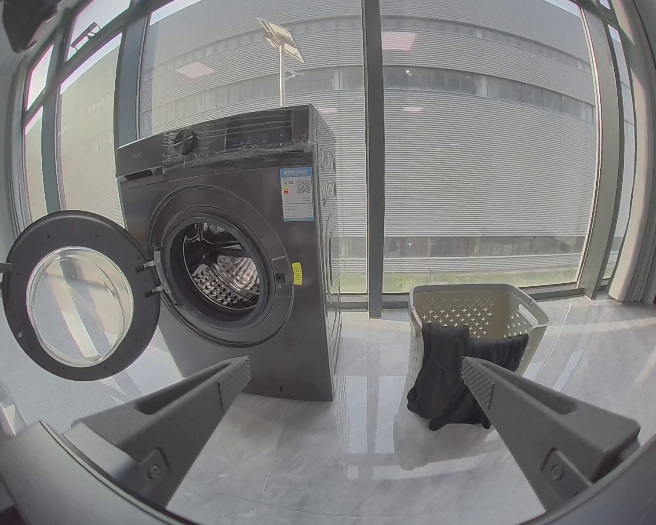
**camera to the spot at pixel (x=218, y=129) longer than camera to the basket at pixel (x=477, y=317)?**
no

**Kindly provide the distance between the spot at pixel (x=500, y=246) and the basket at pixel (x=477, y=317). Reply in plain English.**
That's roughly 633 mm.

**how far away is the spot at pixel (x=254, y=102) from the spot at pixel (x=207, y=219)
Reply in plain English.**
~841 mm

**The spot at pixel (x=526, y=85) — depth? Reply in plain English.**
It's roughly 692 mm from the lens.

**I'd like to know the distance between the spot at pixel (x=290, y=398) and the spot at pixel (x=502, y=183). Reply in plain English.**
Somewhere around 1357 mm.

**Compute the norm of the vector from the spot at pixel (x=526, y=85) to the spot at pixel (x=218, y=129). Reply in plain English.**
My estimate is 1413 mm.

